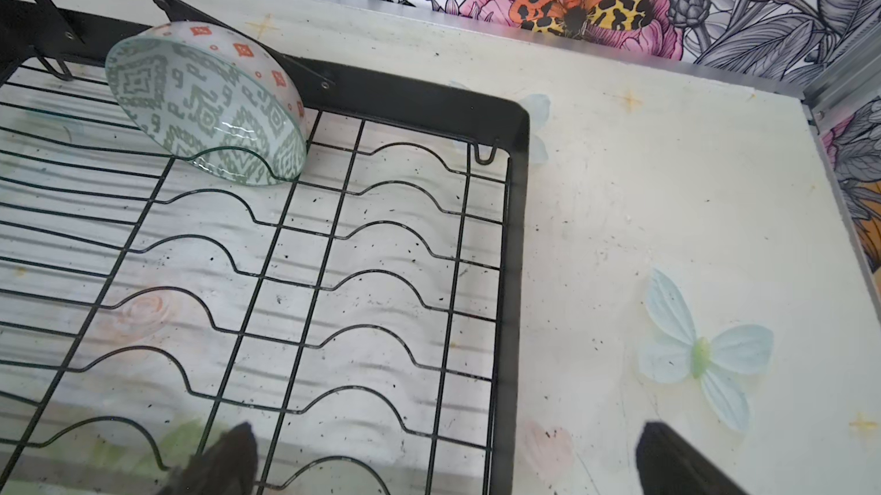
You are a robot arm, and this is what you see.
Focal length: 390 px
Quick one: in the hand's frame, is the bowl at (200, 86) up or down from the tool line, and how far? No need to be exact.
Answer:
Up by 4 cm.
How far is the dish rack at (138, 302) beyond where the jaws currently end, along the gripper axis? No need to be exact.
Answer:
15 cm.
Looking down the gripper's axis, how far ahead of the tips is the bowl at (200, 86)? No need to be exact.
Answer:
23 cm.
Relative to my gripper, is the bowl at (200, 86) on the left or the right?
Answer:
Left.
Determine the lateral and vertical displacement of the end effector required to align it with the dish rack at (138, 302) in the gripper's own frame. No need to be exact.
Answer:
Left by 20 cm, down by 7 cm.
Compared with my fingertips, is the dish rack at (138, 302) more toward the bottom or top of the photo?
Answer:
Top.
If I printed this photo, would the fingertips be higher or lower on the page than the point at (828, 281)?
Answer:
Lower.
